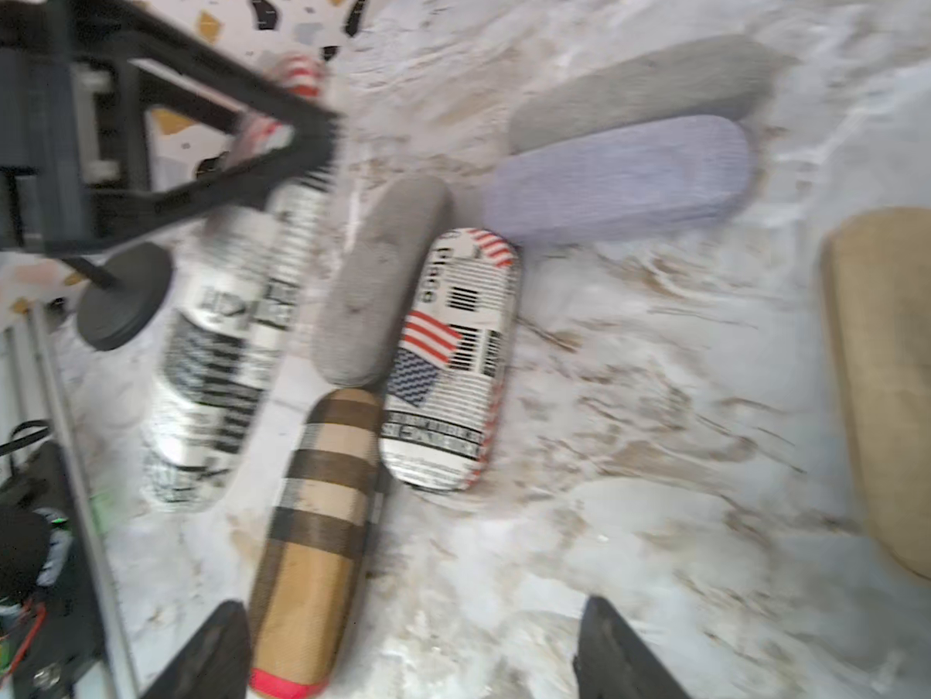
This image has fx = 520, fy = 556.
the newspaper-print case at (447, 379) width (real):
66 mm
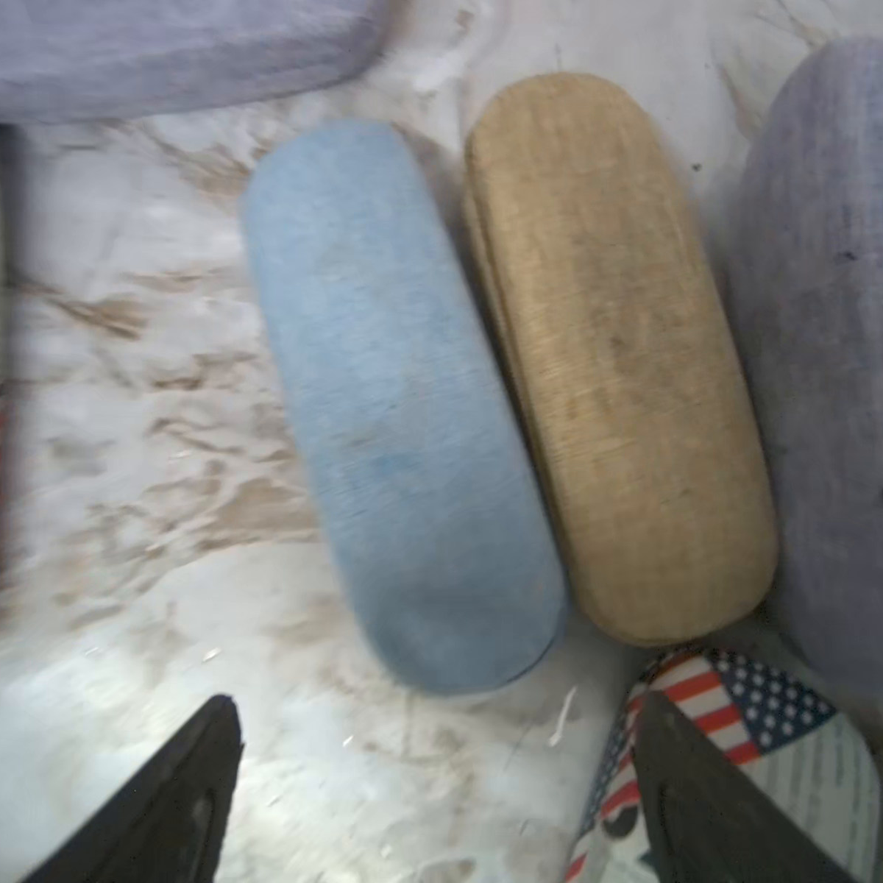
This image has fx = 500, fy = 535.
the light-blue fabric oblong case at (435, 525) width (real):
58 mm
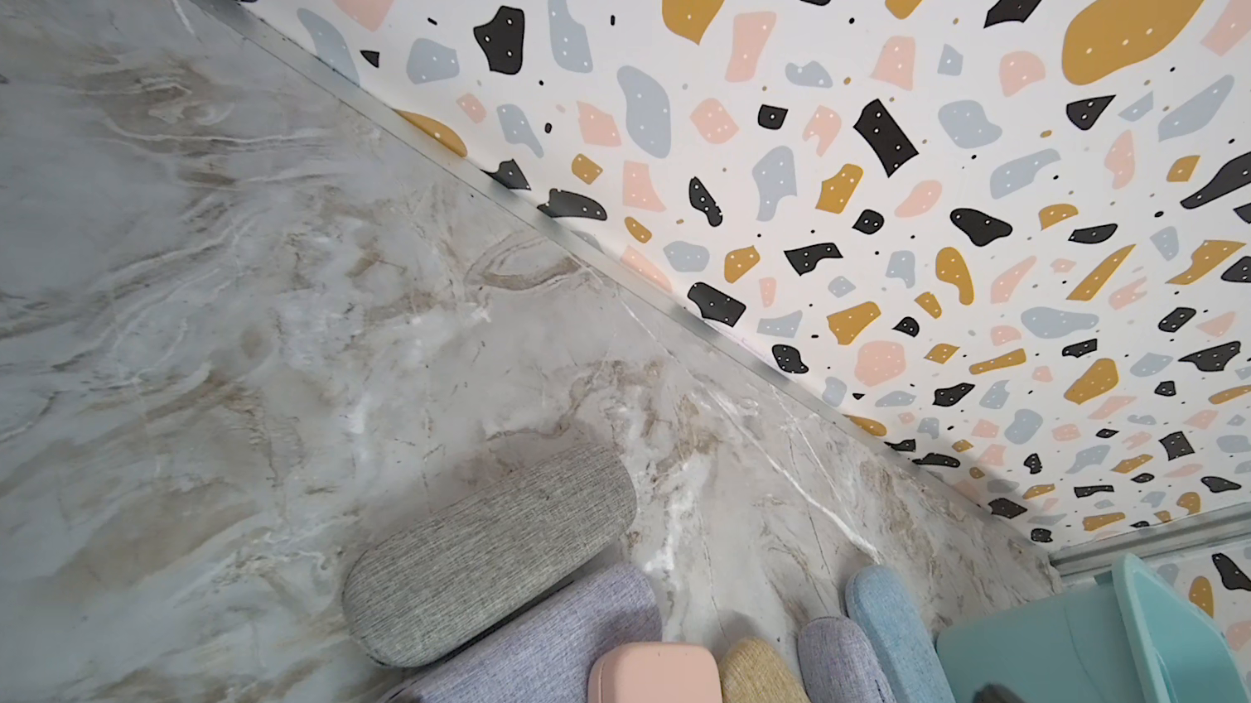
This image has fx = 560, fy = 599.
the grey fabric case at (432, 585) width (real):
56 mm
